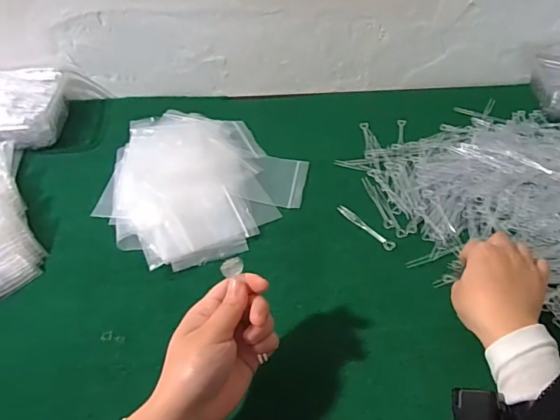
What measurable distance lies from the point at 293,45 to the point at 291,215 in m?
0.262

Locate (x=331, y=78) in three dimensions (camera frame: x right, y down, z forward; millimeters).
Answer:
(80, -193, 683)

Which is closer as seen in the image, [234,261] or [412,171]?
[234,261]

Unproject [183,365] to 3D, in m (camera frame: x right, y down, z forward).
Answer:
(-0.068, 0.112, 0.324)

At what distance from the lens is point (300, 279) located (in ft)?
1.535

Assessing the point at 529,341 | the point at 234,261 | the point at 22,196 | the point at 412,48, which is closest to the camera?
the point at 529,341

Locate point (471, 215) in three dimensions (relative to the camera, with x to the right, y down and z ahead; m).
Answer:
(0.221, 0.005, 0.489)

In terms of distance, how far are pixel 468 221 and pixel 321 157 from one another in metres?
0.207

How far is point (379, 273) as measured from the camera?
459 millimetres

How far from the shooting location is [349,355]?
39.9cm

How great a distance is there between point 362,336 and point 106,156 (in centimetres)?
41.8

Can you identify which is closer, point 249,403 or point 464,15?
point 249,403

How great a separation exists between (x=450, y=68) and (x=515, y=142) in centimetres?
16.6

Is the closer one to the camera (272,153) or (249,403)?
(249,403)

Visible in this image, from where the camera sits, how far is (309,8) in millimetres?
613

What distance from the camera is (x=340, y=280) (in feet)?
1.517

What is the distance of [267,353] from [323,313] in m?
0.086

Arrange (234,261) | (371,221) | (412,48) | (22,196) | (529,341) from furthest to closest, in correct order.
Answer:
(412,48)
(22,196)
(371,221)
(234,261)
(529,341)

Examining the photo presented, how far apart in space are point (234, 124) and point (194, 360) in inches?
15.08

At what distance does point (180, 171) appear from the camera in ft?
1.820

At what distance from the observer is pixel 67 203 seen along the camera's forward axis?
0.575 meters

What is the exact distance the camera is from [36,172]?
62.4cm

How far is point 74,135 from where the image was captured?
0.668 meters
